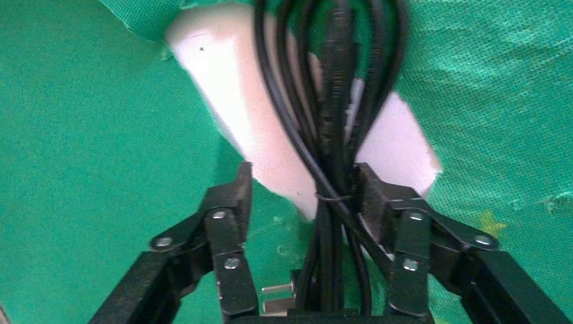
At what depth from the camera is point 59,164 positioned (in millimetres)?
225

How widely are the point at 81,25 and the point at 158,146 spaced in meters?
0.080

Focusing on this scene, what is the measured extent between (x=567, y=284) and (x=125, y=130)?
242mm

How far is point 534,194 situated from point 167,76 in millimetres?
183

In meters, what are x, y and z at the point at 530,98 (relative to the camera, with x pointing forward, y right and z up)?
(0.121, 0.094, 0.024)

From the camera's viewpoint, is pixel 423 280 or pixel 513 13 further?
pixel 513 13

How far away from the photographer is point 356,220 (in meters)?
0.144

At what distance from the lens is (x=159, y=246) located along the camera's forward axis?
0.341 feet

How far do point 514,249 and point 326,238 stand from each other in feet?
0.270

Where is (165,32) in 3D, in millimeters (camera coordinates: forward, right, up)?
(164, -63, 67)

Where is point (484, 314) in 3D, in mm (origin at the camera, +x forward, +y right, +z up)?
(93, 59, -45)

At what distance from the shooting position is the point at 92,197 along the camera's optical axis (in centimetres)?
22.7

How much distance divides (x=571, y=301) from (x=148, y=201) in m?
0.233

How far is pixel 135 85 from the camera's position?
18.2 centimetres

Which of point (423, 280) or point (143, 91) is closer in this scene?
point (423, 280)

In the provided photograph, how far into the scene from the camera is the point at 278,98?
14.4cm

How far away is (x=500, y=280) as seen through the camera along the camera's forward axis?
0.087 meters

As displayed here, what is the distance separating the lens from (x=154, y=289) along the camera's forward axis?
0.295 ft

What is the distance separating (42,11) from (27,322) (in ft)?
1.064

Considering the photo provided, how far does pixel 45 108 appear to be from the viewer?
0.211 metres

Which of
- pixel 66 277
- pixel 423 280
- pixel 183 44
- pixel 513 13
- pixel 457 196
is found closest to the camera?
pixel 423 280

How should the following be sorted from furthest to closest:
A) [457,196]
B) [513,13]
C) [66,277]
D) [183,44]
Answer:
1. [66,277]
2. [183,44]
3. [457,196]
4. [513,13]

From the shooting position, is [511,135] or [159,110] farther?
[159,110]
